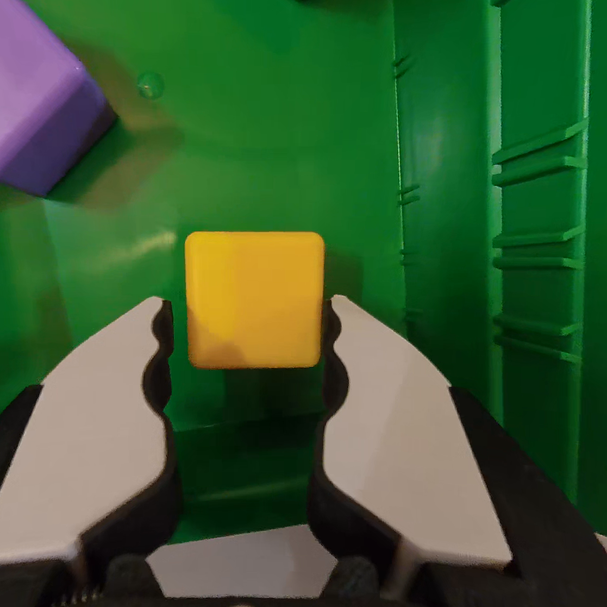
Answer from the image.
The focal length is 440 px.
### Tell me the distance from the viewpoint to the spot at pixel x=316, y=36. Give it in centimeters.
Maybe 16.9 cm.

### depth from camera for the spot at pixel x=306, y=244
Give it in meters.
Estimated at 0.133 m.

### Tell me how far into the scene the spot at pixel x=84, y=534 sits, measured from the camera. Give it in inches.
Its depth is about 2.3 in.

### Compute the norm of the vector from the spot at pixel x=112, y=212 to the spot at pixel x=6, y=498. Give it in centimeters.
About 11.7 cm apart.

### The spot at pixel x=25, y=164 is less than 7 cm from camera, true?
no

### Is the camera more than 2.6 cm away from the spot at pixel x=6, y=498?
yes

